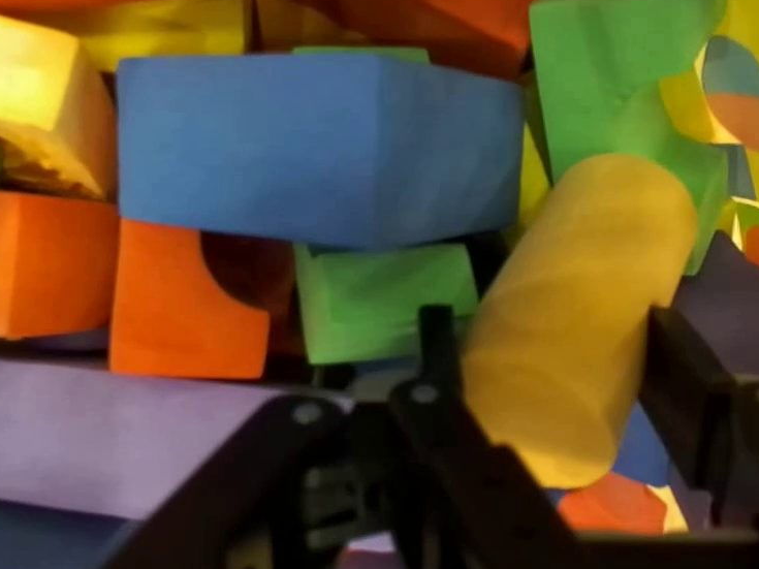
### I'm curious how wide the blue block at pixel (251, 145) is. Answer in m. Digits only.
0.040

### How long is the blue block at pixel (251, 145), measured along its longest visible side, in m? Digits only.
0.101

### Distance from the blue block at pixel (251, 145) to the cylinder at pixel (592, 244), in m? Digits only.
0.078

### From the camera, how far is the blue block at pixel (251, 145), in m? Digits only.
0.163

### please estimate depth for the green block at pixel (624, 36)
Answer in m. Digits only.
0.180

### Which is the far one, the purple block at pixel (86, 434) or the cylinder?
purple block

### Kindly provide the distance between the purple block at pixel (86, 434) and the green block at pixel (624, 36). Answer in m. Digits only.
0.172

